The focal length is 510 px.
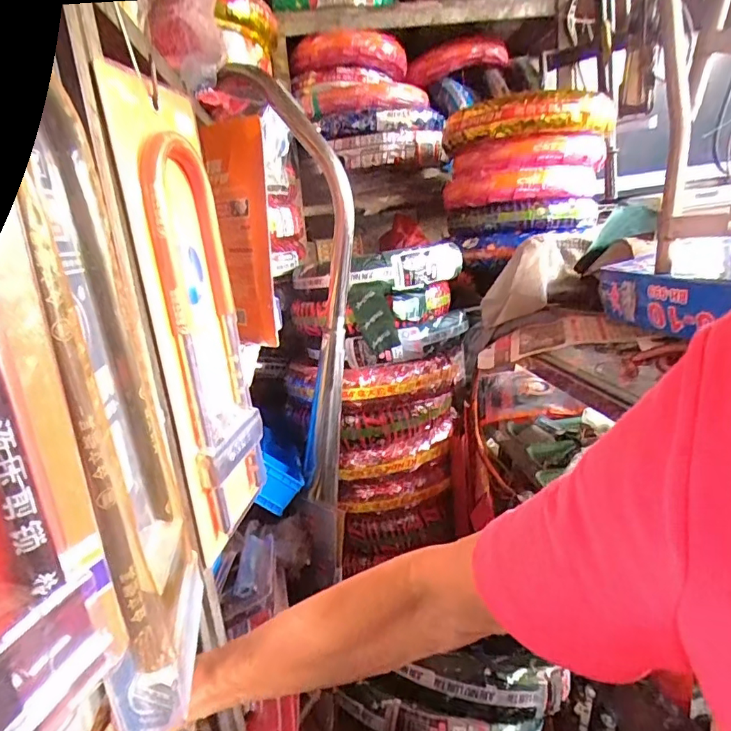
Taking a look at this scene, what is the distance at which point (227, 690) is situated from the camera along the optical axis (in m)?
0.35

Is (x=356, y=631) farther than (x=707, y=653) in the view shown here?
Yes

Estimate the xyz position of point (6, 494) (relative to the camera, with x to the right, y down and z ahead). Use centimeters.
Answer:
(-9.6, 3.5, 13.6)

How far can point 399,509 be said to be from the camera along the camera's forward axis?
3.826 feet

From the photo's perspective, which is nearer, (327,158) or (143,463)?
(143,463)

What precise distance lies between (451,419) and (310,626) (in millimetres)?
925

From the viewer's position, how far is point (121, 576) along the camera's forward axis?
0.25 m

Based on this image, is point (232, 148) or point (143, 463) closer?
point (143, 463)

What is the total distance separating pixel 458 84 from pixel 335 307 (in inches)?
27.74

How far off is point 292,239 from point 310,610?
961mm

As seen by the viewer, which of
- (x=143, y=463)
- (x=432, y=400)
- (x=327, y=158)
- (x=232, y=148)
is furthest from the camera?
(x=432, y=400)

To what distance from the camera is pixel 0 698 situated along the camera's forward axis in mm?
129

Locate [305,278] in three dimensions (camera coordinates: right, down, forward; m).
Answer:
(-0.123, -0.178, 1.035)

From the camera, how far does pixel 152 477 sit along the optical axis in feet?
1.07

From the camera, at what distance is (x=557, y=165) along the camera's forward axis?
105.7 cm

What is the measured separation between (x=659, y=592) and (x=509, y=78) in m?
1.24

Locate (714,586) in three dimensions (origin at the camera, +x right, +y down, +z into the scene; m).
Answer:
(0.115, 0.073, 0.168)

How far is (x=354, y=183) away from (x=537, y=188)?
43.1 centimetres

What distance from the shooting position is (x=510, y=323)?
39.89 inches

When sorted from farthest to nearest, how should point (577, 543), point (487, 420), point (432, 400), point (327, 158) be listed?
point (487, 420) > point (432, 400) > point (327, 158) > point (577, 543)

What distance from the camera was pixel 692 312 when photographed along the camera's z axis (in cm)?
64.7

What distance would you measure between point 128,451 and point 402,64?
3.634ft

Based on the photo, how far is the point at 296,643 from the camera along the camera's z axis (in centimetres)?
34.3
